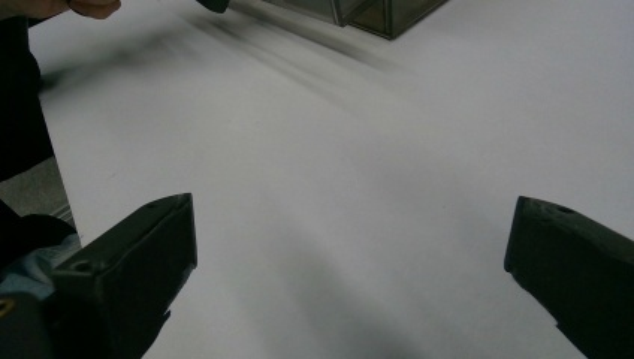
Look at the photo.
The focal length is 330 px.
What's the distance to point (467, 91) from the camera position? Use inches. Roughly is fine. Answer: 8 inches
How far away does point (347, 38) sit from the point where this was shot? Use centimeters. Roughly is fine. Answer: 26 centimeters
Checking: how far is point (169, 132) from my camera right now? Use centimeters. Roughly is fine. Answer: 24 centimeters
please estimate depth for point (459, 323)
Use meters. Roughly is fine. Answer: 0.13 meters
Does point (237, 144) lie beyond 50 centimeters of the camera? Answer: No
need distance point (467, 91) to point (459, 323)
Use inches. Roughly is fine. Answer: 5 inches
